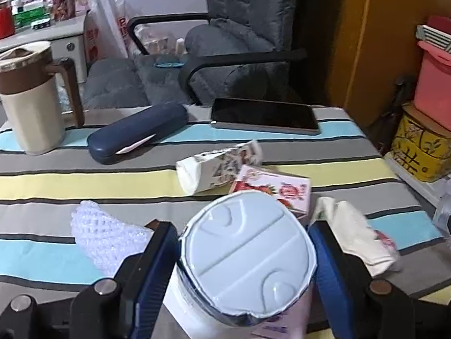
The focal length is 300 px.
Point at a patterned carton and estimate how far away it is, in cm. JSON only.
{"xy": [219, 165], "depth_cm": 28.5}
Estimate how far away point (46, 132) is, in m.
0.332
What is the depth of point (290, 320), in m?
0.170
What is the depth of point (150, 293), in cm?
7.8
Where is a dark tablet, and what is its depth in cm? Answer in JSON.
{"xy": [265, 116], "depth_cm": 44.6}
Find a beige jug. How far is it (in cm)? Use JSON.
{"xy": [30, 97], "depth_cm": 29.4}
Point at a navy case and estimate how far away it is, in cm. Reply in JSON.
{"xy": [138, 131], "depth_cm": 36.1}
